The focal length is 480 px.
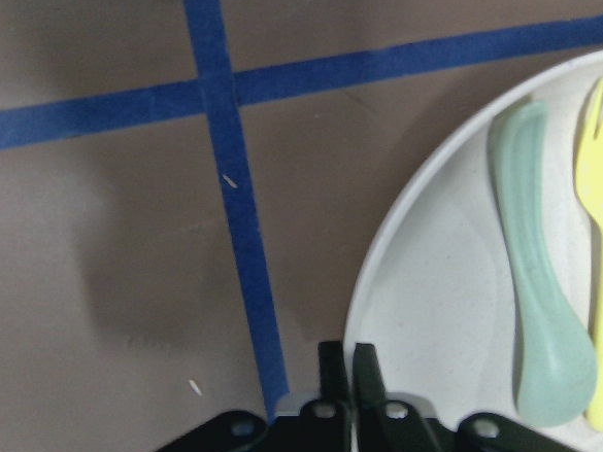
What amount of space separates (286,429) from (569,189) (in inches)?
5.75

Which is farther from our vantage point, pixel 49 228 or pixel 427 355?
pixel 427 355

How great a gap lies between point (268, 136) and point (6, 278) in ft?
0.306

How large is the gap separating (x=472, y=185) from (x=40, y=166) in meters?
0.144

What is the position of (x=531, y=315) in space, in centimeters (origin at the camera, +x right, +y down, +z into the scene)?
(9.3, 3.6, 19.5)

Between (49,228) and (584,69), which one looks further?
(584,69)

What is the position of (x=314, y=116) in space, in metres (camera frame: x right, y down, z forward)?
(0.004, -0.037, 0.161)

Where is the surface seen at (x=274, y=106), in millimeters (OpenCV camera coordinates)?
(-9, -39, 156)

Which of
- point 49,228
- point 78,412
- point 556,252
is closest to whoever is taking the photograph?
point 49,228

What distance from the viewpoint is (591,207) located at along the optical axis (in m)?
0.186

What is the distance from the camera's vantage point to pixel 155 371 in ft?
0.573

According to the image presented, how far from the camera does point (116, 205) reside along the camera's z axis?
15.2 centimetres

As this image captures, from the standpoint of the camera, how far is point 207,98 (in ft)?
0.490

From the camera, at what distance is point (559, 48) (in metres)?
0.177

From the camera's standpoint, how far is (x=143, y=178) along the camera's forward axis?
5.99 inches

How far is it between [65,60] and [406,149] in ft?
0.371

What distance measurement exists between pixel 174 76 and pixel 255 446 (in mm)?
105

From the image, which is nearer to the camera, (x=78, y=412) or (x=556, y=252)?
(x=78, y=412)

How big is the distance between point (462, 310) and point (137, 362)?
0.124m

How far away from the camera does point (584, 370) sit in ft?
0.675

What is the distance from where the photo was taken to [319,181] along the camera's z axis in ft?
0.552

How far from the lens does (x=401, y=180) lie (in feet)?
0.582

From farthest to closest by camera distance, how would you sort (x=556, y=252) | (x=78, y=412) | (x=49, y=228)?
(x=556, y=252) > (x=78, y=412) > (x=49, y=228)
